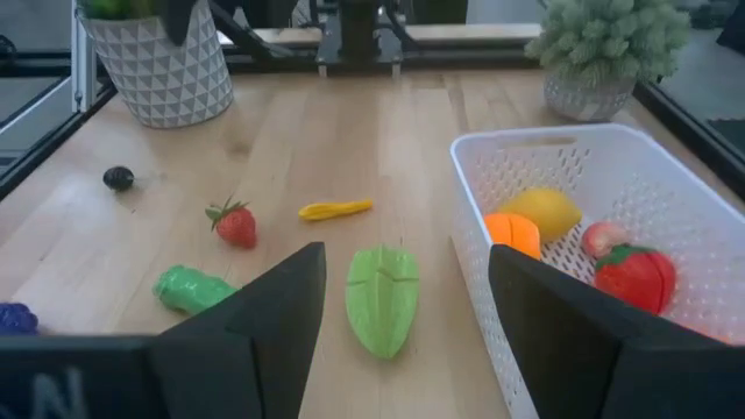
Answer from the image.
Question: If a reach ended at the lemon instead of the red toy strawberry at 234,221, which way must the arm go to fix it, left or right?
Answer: left

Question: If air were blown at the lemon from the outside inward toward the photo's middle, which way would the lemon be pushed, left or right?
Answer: left

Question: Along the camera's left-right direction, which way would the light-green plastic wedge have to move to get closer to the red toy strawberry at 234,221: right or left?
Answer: left

